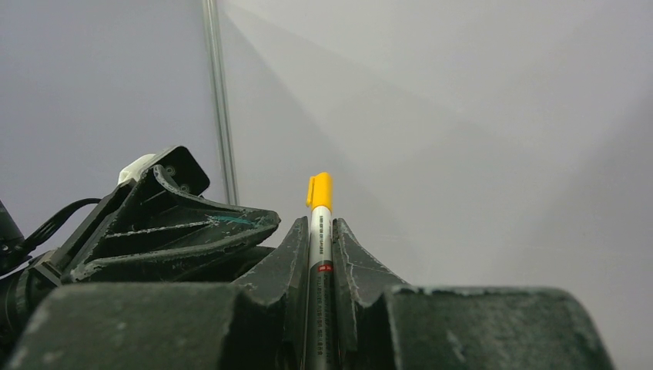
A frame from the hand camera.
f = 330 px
> Please report the distance between the lens and the spot at pixel x=411, y=133. In centimetres, please.
75.9 centimetres
> Guess how far the spot at pixel x=315, y=48 is from the lens. In centimetres, please.
84.7 centimetres
> what is the distance from camera to the spot at pixel x=387, y=84 minus the distance to the spot at pixel x=528, y=174
In centimetres, please.
11.0 centimetres
> Depth of the spot at pixel x=499, y=280 from the viewer (centimetres)?
71.3 centimetres
> Work out how far the spot at pixel x=390, y=259 is from the spot at pixel x=411, y=133. In centimetres, please.
31.0 centimetres
> What's the distance to the spot at pixel x=59, y=131 from the camera position (centimetres)?
63.8 centimetres
> Estimate the true distance between the spot at pixel x=387, y=84 and the spot at pixel x=59, y=131. In centimetres, please.
68.4 centimetres
> What's the distance to the spot at pixel x=390, y=259 from the camera position (centimetres)?
82.6 centimetres
